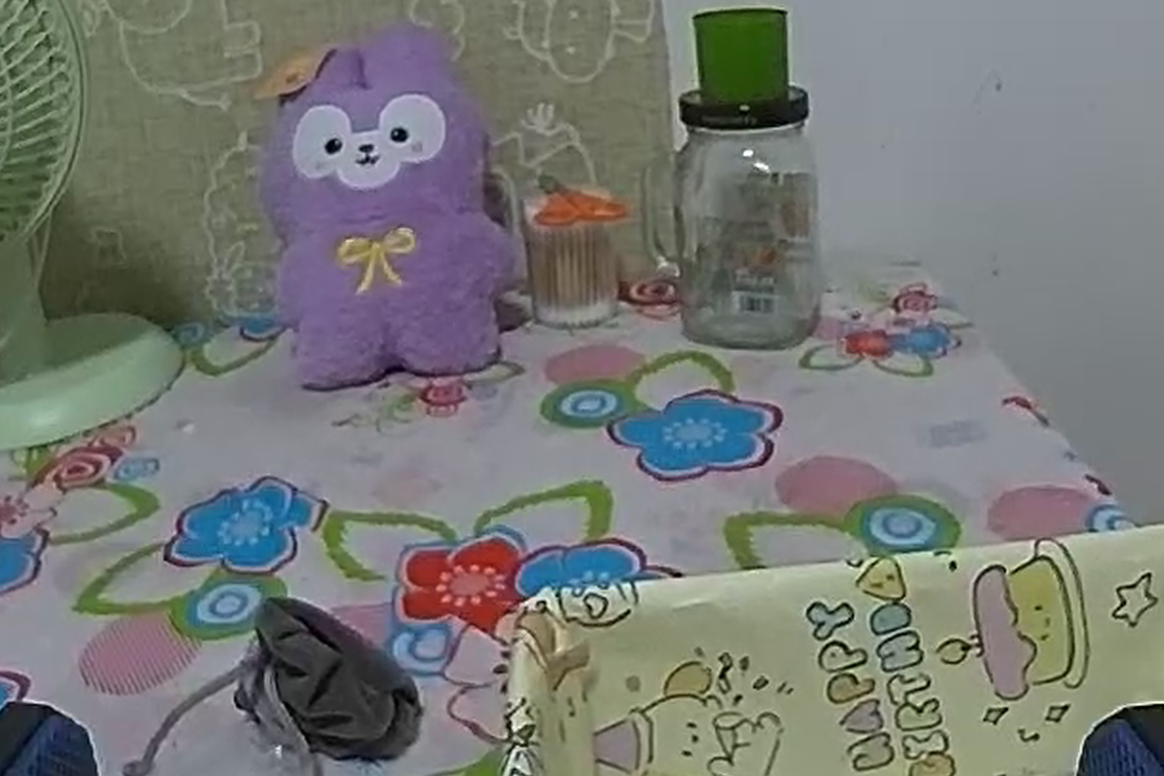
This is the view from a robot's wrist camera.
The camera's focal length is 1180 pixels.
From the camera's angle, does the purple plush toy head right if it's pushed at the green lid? yes
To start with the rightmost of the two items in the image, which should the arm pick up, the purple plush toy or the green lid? the green lid
